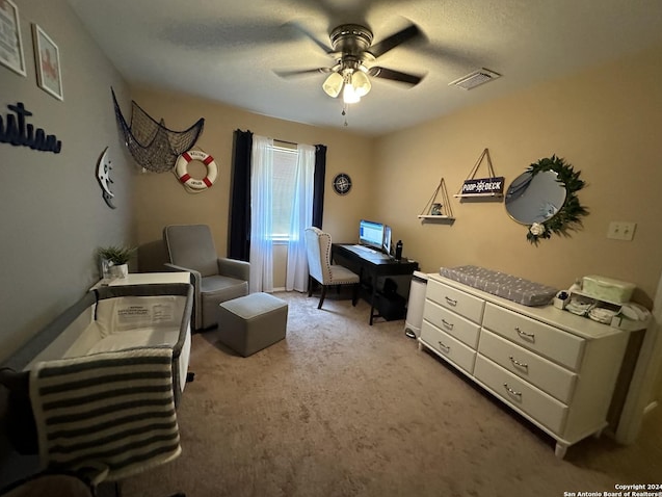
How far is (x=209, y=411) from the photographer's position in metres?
1.66

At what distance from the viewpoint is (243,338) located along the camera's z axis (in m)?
2.20

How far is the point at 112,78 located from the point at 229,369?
99.4 inches

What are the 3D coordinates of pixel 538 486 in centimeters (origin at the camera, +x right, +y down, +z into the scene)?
(104, 119, 134)

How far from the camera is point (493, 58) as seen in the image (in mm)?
1791

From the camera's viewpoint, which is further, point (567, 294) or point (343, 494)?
point (567, 294)

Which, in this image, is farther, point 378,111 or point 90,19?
point 378,111

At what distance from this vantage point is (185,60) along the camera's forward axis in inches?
81.9

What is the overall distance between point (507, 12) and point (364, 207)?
2.92 m

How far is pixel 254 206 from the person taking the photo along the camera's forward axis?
3.40m

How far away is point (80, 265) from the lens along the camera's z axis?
161cm

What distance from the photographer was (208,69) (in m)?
2.19

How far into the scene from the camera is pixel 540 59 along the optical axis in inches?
68.9

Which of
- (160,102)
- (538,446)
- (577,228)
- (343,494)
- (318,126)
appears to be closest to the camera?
(343,494)

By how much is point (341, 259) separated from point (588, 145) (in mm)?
2925

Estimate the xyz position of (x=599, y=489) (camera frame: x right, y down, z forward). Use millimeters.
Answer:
(1346, 1208, 1345)

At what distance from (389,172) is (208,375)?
3.22 metres

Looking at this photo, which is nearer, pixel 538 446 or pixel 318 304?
pixel 538 446

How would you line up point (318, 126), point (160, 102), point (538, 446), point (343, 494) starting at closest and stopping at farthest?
point (343, 494) → point (538, 446) → point (160, 102) → point (318, 126)

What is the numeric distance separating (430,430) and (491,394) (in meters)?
0.66

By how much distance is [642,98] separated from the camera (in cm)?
158

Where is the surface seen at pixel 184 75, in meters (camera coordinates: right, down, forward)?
(-1.27, -1.50, 2.34)

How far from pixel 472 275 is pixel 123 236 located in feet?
10.2
